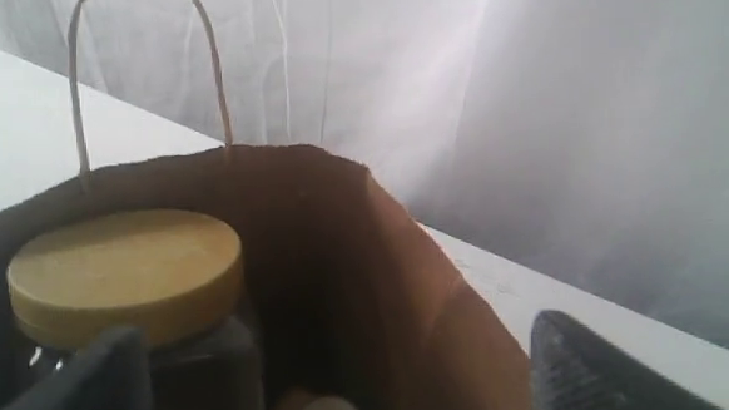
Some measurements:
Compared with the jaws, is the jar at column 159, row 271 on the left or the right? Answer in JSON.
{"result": "left"}
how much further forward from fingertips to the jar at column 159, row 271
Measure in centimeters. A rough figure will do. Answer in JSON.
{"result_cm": 12}
